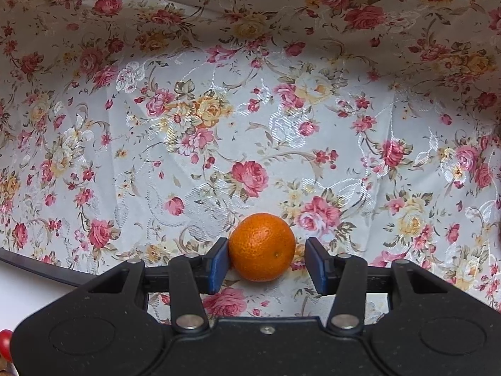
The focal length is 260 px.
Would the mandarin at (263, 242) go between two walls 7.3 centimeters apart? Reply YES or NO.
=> YES.
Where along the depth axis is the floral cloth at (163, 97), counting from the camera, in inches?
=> 7.5 inches.
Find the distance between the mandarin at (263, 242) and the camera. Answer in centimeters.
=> 14.0 centimeters.
